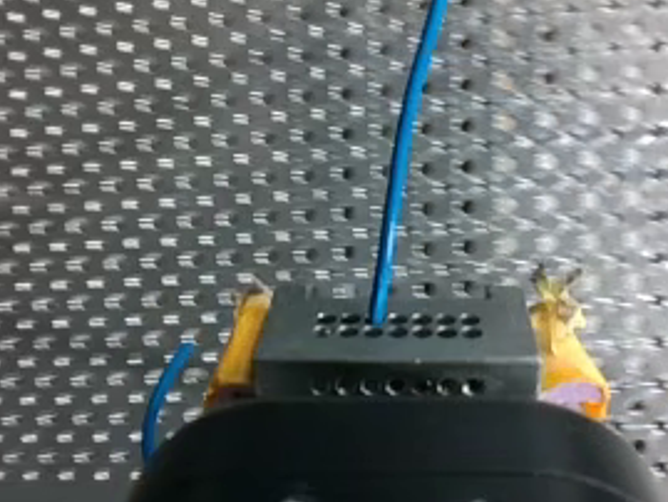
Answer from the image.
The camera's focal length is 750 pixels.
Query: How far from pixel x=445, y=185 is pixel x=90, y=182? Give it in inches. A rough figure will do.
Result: 7 inches.
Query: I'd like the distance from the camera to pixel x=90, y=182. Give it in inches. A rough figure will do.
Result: 16 inches.
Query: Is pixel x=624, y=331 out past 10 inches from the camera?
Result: Yep.
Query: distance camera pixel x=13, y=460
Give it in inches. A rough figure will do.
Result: 17 inches.
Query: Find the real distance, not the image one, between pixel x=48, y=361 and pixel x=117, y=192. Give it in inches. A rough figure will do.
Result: 4 inches.
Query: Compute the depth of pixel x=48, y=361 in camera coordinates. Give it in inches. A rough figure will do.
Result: 17 inches.
